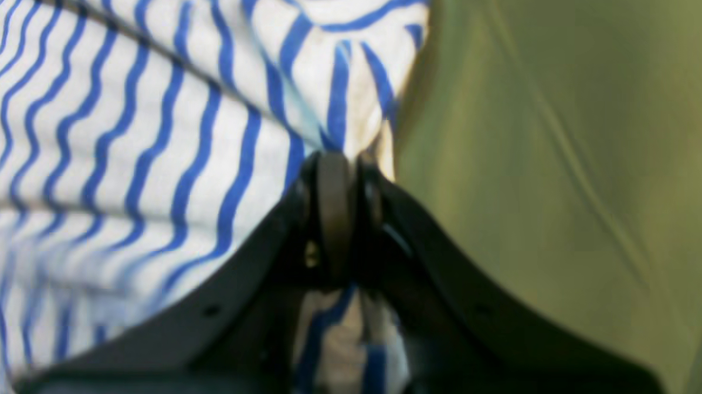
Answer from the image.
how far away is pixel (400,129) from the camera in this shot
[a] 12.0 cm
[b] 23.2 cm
a
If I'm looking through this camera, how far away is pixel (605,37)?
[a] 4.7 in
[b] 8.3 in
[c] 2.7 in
a
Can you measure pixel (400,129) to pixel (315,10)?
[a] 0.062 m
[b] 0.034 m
a
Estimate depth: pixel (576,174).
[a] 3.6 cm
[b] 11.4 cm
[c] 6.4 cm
b
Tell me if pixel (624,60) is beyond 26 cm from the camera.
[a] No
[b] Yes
a
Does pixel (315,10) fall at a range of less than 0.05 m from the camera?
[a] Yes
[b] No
b
